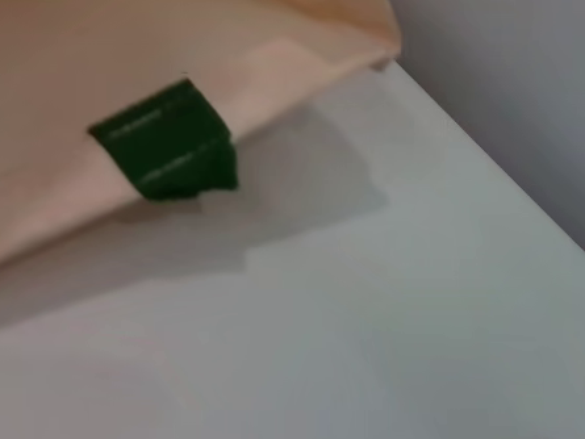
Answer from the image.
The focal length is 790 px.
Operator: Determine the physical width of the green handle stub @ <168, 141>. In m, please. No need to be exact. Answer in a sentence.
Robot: For the green handle stub @ <168, 141>, the width is 0.04m.
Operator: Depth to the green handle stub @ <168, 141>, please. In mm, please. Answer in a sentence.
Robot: The green handle stub @ <168, 141> has a depth from the camera of 275mm.
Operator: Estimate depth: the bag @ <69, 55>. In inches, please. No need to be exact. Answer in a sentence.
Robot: The camera sees the bag @ <69, 55> at a depth of 13in.
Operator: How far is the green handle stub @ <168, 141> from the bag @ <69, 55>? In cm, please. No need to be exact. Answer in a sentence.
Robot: The distance of the green handle stub @ <168, 141> from the bag @ <69, 55> is about 8cm.
